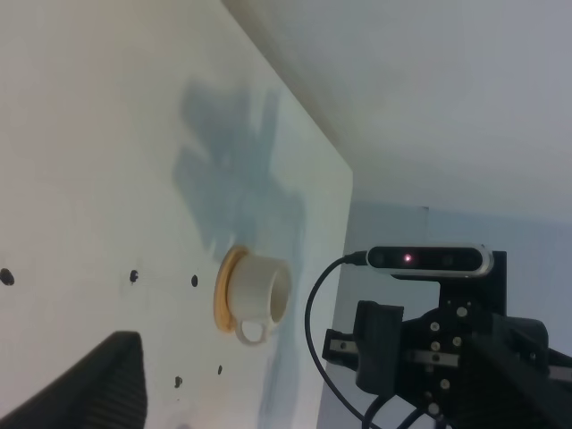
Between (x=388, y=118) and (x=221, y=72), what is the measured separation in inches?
11.12

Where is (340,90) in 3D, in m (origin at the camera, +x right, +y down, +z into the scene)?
(0.052, -0.134, 0.571)

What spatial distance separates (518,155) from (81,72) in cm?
54.4

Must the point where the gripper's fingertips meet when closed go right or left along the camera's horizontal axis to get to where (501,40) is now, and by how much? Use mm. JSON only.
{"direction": "right", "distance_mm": 167}

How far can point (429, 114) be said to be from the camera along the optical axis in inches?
23.28

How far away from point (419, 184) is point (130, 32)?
60.1 cm

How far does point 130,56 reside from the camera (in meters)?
0.289

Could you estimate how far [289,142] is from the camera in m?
0.529

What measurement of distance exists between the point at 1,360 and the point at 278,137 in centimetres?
32.1

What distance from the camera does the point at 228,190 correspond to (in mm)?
412

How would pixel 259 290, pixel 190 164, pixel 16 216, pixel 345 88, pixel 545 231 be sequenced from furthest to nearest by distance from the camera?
pixel 545 231 → pixel 345 88 → pixel 259 290 → pixel 190 164 → pixel 16 216

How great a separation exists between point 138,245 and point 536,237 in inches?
28.75

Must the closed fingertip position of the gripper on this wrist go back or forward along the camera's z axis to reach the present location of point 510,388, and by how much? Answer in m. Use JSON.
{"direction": "back", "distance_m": 0.032}

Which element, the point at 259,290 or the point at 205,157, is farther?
the point at 259,290

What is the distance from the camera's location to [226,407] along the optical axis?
45.1 cm

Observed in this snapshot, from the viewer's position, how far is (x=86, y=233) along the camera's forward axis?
0.885 feet

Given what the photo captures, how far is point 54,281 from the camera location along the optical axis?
253 millimetres

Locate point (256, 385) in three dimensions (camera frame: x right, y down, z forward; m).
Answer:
(-0.033, 0.157, 0.512)

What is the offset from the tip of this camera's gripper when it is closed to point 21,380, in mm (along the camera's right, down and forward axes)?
(-122, 41, 117)

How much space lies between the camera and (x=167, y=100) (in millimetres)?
325

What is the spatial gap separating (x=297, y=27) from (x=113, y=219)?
0.266m

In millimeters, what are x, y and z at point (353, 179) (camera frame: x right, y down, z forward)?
(96, -60, 831)

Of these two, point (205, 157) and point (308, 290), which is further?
point (308, 290)

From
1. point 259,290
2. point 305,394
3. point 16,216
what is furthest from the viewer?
point 305,394

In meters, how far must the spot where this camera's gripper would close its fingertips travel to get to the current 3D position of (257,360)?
0.399

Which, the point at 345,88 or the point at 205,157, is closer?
the point at 205,157

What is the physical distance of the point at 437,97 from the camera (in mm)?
553
